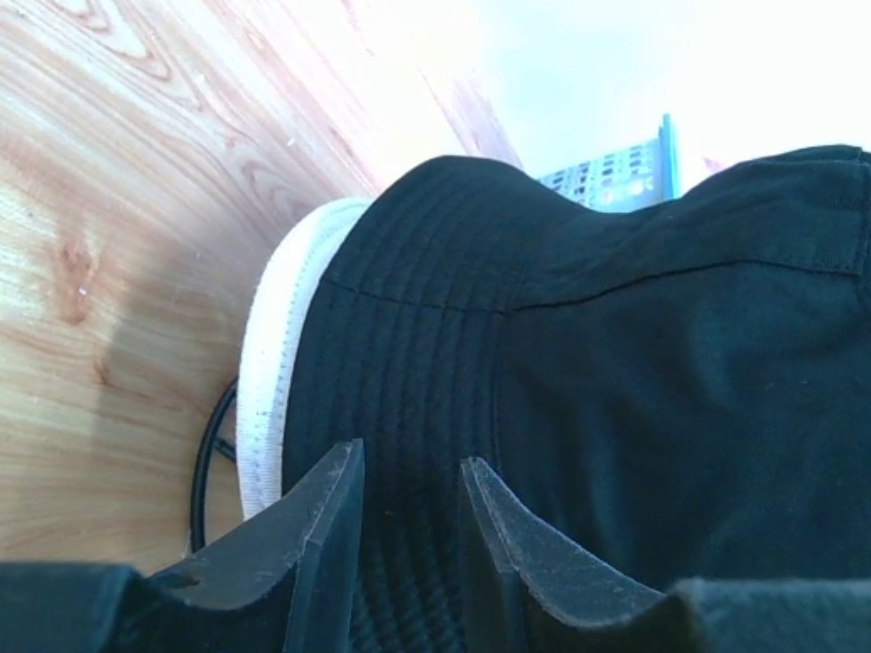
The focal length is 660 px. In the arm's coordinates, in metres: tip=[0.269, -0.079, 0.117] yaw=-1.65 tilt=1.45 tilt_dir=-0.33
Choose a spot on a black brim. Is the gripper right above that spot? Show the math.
Black brim: pixel (411, 304)
Spot straight below the gripper: (67, 504)
Offset right in the image ≈ 0.009 m
Offset up in the image ≈ 0.048 m
Image right, in the arm's axes = (cos(yaw), sin(yaw)) = (cos(-1.65), sin(-1.65)) = (-0.079, -0.997)
Image up, in the arm's axes = (-sin(yaw), cos(yaw)) = (0.997, -0.079)
Move = offset right × image right + offset up × image up = 0.009 × (-0.079, -0.997) + 0.048 × (0.997, -0.079) = (0.047, -0.013) m
Target = tip + move = (0.269, -0.079) + (0.047, -0.013) = (0.316, -0.092) m
Distance to move = √(0.047² + (-0.013)²) = 0.049 m
Lined up (within 0.02 m)? 0.049 ≥ 0.02, so no
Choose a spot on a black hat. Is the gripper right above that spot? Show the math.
Black hat: pixel (696, 377)
Spot straight below the gripper: (67, 504)
Offset right in the image ≈ 0.029 m
Offset up in the image ≈ 0.023 m
Image right, in the arm's axes = (cos(yaw), sin(yaw)) = (cos(-1.65), sin(-1.65)) = (-0.079, -0.997)
Image up, in the arm's axes = (-sin(yaw), cos(yaw)) = (0.997, -0.079)
Move = offset right × image right + offset up × image up = 0.029 × (-0.079, -0.997) + 0.023 × (0.997, -0.079) = (0.021, -0.031) m
Target = tip + move = (0.269, -0.079) + (0.021, -0.031) = (0.290, -0.110) m
Distance to move = √(0.021² + (-0.031)²) = 0.037 m
Lined up (within 0.02 m)? 0.037 ≥ 0.02, so no
